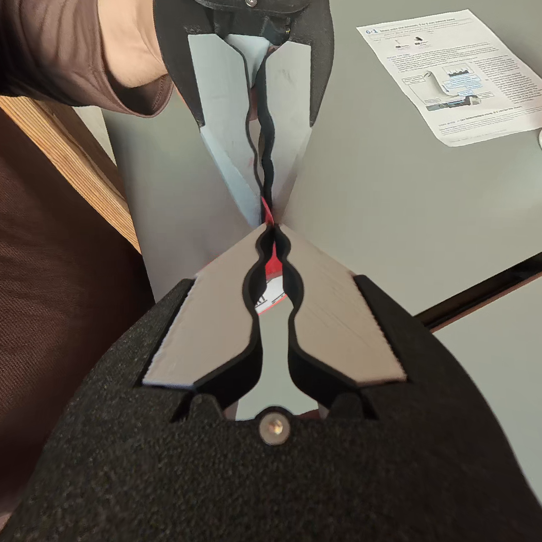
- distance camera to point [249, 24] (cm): 13.0
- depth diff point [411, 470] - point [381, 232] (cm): -24.3
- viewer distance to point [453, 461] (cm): 5.2
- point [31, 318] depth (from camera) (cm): 18.4
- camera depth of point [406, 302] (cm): 26.5
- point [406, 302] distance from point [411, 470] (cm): 24.3
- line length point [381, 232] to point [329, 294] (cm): 23.1
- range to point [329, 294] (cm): 8.9
